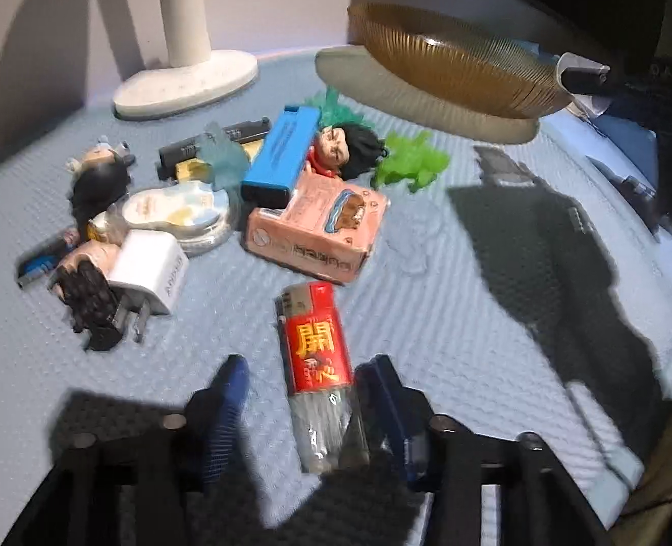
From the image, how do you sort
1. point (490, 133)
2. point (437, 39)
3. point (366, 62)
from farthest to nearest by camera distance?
point (437, 39), point (366, 62), point (490, 133)

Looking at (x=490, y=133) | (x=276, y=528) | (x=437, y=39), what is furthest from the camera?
(x=437, y=39)

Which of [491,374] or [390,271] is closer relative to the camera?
[491,374]

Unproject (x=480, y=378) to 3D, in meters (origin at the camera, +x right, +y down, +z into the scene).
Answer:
(0.068, 0.048, 0.129)

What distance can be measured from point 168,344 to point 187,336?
0.41 inches

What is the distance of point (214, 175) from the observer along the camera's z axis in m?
0.151

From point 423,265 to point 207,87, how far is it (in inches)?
8.92

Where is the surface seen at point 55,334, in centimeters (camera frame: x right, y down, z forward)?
(-14.6, 3.2, 11.3)

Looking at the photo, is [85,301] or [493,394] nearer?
[85,301]

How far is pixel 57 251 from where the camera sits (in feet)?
0.424

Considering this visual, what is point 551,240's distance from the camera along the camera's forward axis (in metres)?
0.184

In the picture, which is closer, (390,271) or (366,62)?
(390,271)

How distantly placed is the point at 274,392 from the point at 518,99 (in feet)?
0.861

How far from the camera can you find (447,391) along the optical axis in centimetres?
12.5

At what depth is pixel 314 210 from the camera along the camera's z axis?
142 millimetres

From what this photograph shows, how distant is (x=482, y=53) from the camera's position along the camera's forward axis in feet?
1.093

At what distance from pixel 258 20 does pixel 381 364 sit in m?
0.420

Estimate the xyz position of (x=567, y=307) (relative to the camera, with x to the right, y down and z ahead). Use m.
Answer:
(0.146, 0.020, 0.156)

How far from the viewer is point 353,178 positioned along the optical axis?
0.181 metres

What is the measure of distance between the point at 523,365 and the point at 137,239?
0.642ft

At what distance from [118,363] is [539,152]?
375 mm

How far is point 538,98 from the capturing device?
0.596 ft

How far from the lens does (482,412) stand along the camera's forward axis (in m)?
0.121
